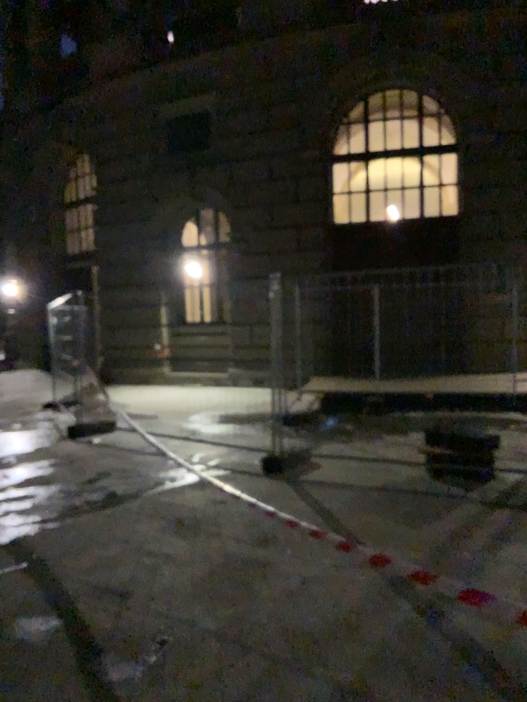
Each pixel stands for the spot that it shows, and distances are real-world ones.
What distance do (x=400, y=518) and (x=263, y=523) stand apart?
3.31 ft

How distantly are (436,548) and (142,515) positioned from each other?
2.12m

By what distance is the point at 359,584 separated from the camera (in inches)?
128

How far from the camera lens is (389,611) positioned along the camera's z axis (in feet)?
9.66

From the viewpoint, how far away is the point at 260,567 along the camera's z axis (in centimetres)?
348

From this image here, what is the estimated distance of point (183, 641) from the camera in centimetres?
267

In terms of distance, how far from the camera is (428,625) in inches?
111

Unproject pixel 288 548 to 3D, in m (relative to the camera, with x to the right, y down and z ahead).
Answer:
(0.17, 1.31, 3.78)

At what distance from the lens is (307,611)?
9.64 feet

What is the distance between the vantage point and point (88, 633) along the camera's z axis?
275cm

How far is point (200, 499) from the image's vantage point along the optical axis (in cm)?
491

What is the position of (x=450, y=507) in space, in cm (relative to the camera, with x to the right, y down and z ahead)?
(144, 125, 452)

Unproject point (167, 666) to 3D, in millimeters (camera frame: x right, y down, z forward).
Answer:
(-398, 1355, 2477)

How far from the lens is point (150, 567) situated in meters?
3.50
